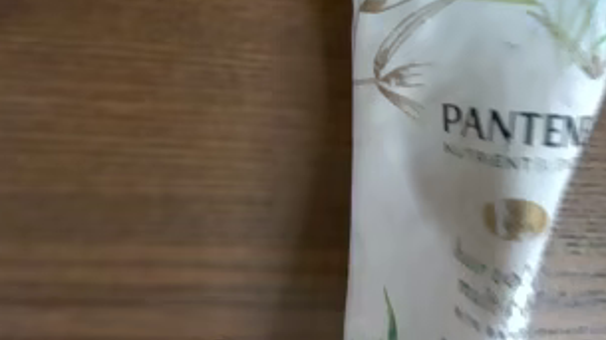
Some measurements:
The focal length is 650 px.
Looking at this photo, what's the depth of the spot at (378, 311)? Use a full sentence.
Seen from the camera, the spot at (378, 311) lies at a depth of 13.5 centimetres.
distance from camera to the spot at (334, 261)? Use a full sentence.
From the lens, the spot at (334, 261) is about 16.5 centimetres away.
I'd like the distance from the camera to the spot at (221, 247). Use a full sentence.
From the viewpoint of this photo, the spot at (221, 247) is 15.9 centimetres away.
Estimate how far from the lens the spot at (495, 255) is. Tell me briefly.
The spot at (495, 255) is at a depth of 11.6 centimetres.
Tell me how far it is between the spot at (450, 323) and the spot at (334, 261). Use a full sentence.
The spot at (334, 261) lies at a distance from the spot at (450, 323) of about 4.6 centimetres.
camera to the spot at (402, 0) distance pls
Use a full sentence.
Along the camera's viewing axis, the spot at (402, 0) is 11.1 centimetres out.
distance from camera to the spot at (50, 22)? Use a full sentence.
By my estimate, the spot at (50, 22) is 13.3 centimetres from the camera.
